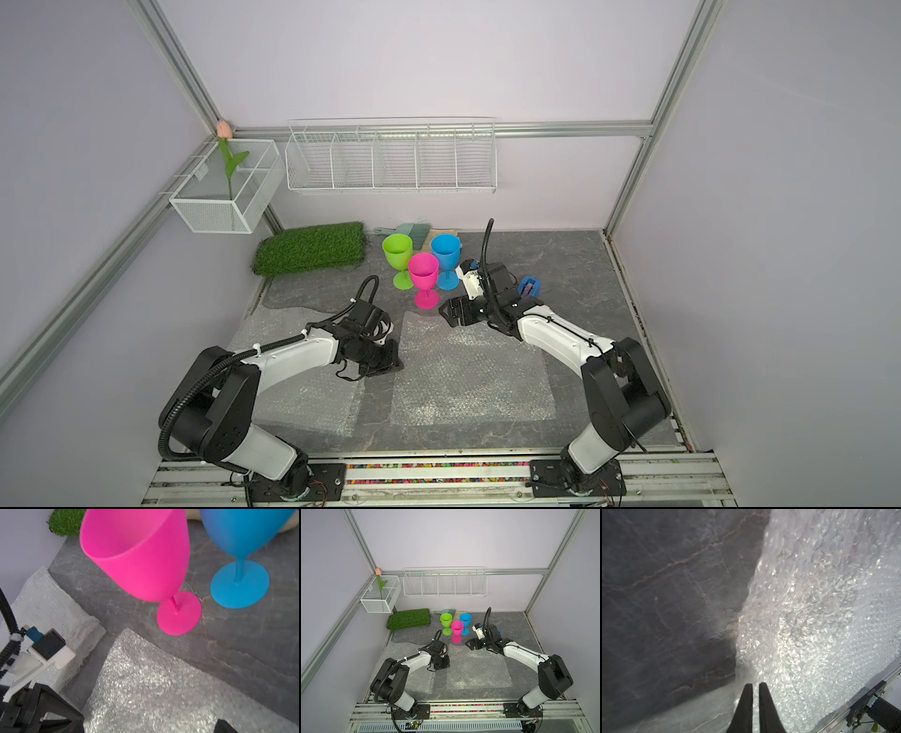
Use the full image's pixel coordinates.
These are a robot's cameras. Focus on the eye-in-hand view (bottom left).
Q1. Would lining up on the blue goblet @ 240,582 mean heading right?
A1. yes

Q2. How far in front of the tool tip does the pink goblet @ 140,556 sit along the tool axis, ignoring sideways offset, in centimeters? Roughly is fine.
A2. Approximately 6 centimeters.

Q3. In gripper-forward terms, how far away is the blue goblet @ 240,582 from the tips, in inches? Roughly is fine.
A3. About 7 inches.

